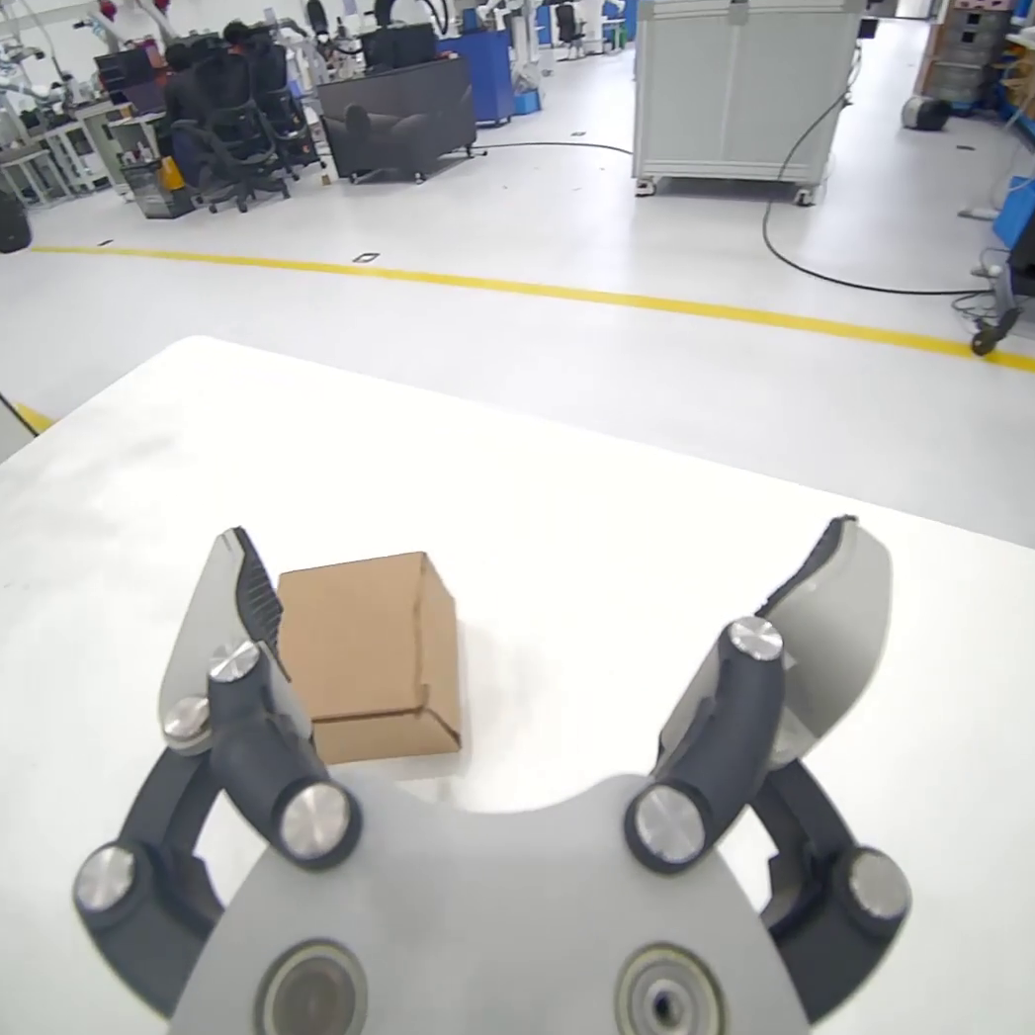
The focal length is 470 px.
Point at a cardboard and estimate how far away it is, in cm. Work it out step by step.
Location: (369, 642)
Opposite edges: (360, 560), (379, 757)
Apparent size = sqrt((379 - 360)^2 + (757 - 560)^2) = 198 px
True size: about 10.0 cm
Depth = focal length * true size / apparent size = 470 * 10.0 / 198 = 23.7 cm
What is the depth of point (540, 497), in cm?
37.2
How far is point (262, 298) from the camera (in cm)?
226.0
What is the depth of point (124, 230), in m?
3.27
